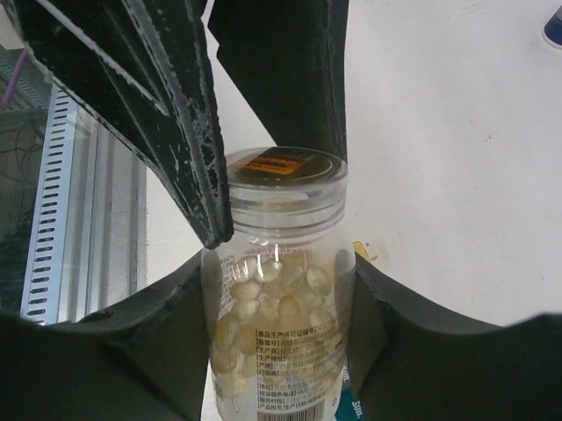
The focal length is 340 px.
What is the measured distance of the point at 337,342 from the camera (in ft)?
0.365

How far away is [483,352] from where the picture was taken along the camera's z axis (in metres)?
0.047

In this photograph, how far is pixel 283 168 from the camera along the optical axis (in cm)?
9.6

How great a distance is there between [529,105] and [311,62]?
0.455 meters

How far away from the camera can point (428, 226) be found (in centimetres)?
36.5

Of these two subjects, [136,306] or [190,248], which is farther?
[190,248]

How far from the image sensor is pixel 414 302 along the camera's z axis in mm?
86

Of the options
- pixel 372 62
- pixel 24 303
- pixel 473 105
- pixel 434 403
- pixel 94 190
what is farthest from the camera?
pixel 372 62

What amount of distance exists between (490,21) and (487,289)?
1.275 ft

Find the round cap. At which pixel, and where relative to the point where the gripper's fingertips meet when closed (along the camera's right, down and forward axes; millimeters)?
[283,165], offset (2, -31, -52)

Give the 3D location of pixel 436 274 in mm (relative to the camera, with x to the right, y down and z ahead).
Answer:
(157, 62, 346)

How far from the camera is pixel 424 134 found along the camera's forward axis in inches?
16.09

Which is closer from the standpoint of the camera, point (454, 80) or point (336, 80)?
point (336, 80)

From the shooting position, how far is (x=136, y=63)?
79 millimetres

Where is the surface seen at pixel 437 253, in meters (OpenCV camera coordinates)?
(0.161, 0.043, 0.353)

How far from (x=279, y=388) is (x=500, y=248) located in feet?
1.106

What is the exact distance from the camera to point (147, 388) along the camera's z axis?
6.8 cm
